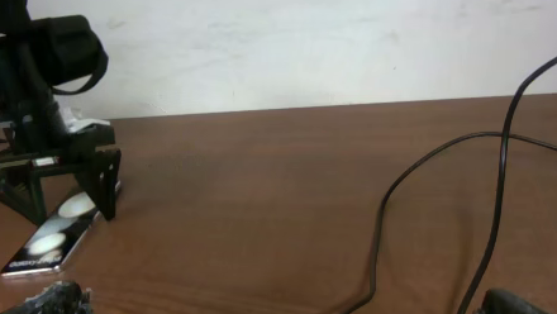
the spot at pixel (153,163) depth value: 592 mm
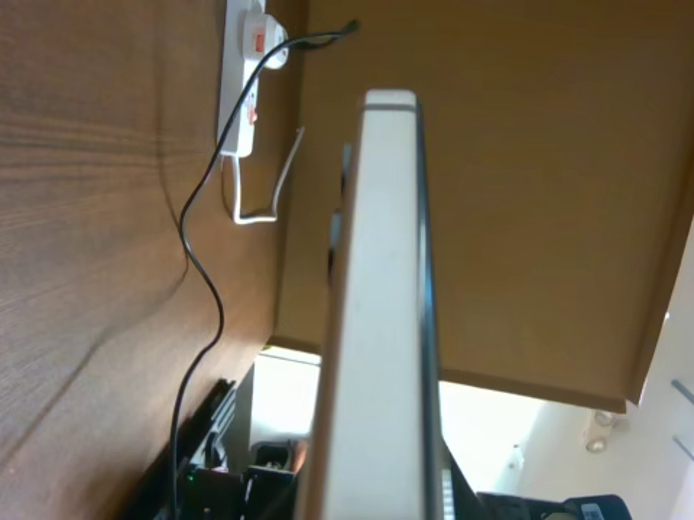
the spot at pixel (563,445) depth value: 2447 mm
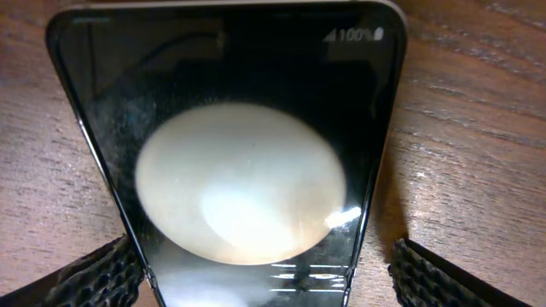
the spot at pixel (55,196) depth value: 87 mm
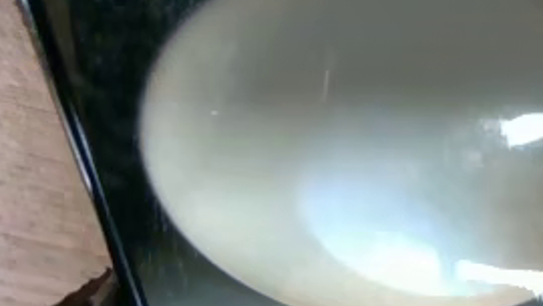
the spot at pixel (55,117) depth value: 183 mm
